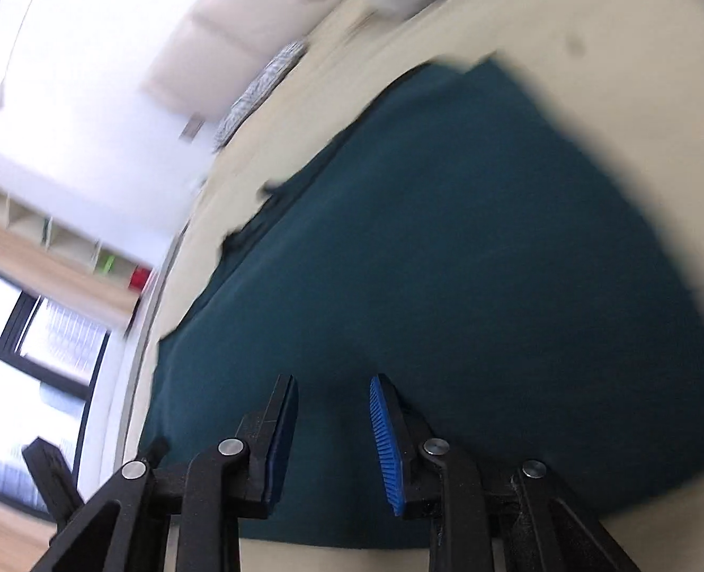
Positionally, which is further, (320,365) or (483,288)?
(320,365)

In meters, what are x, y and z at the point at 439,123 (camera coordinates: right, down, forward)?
(0.050, -0.091, 0.164)

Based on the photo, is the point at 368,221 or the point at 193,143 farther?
the point at 193,143

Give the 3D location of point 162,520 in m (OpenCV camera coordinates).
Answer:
(-0.046, 0.057, 0.056)

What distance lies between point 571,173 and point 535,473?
10.3cm

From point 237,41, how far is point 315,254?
5.331 ft

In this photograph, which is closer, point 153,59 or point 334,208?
point 334,208

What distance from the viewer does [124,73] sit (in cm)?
136.2

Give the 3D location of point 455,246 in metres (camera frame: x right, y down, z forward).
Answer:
(0.041, -0.016, 0.126)

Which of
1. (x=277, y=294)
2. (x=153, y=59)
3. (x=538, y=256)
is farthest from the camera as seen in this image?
(x=153, y=59)

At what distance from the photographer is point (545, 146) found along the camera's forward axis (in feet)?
0.367

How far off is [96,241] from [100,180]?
0.425 metres

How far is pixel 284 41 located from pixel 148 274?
1.835 meters

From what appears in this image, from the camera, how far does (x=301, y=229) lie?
0.221 metres

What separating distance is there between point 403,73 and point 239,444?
0.980 feet

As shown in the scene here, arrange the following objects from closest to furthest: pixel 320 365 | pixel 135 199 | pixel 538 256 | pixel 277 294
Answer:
pixel 538 256 < pixel 320 365 < pixel 277 294 < pixel 135 199

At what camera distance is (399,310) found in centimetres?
13.3

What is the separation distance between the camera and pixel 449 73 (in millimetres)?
181

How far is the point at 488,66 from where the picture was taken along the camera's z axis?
161mm

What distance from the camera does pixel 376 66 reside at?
1.025 feet

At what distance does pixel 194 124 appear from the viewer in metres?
1.691

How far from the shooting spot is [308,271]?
7.57 inches

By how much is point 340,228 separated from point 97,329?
8.855 feet
